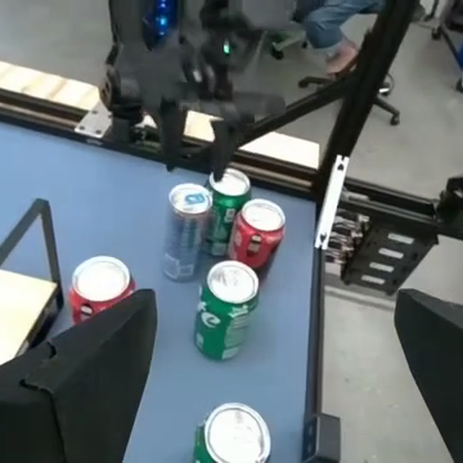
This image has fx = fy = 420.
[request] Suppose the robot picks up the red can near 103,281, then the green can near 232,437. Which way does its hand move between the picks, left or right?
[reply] right
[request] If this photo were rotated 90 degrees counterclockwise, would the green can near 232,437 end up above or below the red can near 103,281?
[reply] above
